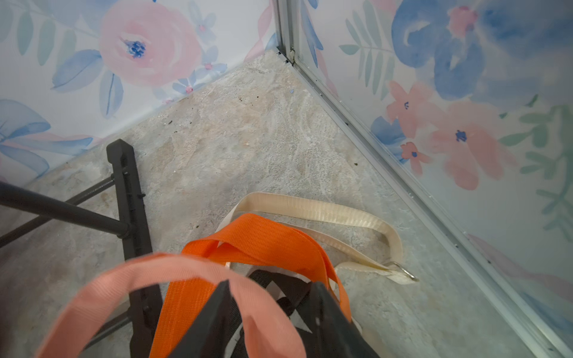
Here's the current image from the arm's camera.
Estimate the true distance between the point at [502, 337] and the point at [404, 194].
approx 6 inches

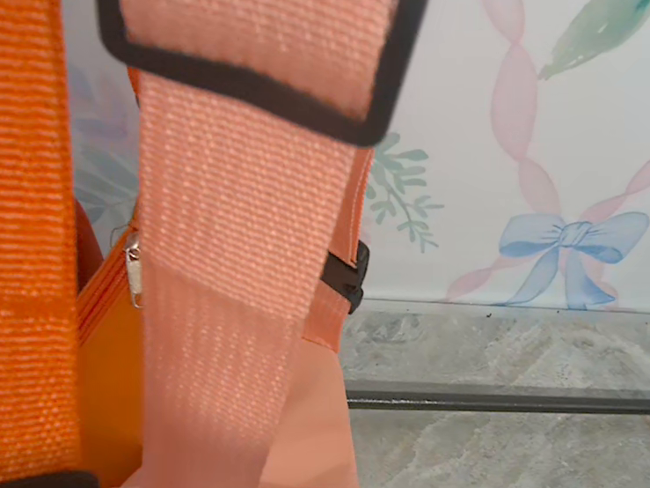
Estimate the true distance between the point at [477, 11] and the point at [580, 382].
approx 12 inches

